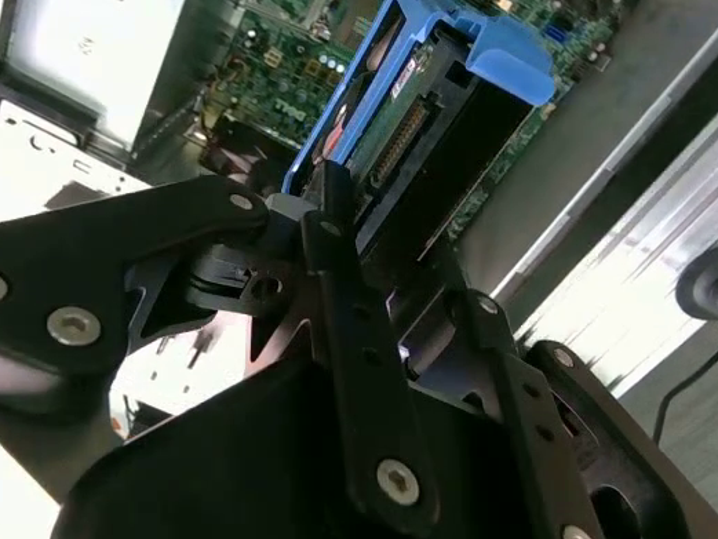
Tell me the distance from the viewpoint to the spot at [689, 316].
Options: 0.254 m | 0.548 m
0.548 m
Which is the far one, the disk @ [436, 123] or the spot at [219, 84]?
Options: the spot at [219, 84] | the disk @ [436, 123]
the spot at [219, 84]
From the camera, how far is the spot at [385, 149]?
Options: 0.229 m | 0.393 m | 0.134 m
0.134 m
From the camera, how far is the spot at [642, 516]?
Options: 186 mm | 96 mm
96 mm
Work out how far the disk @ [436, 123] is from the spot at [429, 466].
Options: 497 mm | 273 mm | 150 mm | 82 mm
82 mm
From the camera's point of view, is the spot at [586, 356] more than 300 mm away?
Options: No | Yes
Yes
